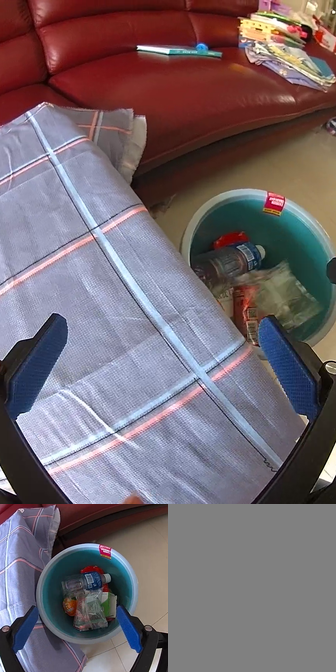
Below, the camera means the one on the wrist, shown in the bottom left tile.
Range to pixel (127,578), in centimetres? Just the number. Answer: 23.8
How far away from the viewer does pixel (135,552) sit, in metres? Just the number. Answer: 0.672
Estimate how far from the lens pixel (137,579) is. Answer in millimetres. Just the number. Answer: 626
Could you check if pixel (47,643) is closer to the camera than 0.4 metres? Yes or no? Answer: yes
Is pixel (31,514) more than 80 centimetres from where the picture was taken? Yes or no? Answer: no
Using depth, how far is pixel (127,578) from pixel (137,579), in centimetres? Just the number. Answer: 45.9
